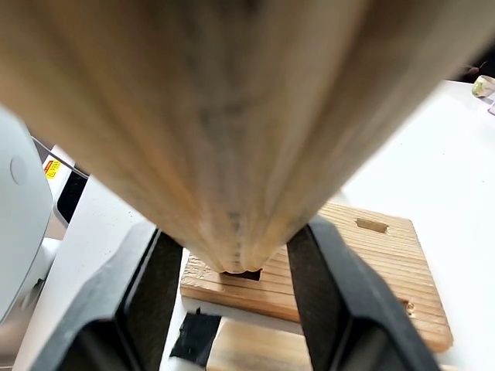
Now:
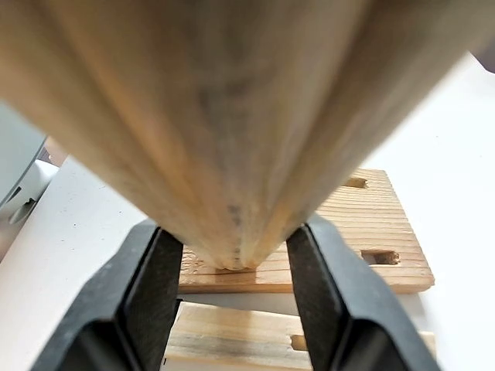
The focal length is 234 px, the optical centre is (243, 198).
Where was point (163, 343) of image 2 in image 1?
on the gripper
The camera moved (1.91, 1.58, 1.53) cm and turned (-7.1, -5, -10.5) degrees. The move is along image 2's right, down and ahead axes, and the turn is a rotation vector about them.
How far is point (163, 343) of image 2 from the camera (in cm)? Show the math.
Match in image 1: it moves with the camera, so can't triangulate
Depth by eye ≈ 7.3 cm
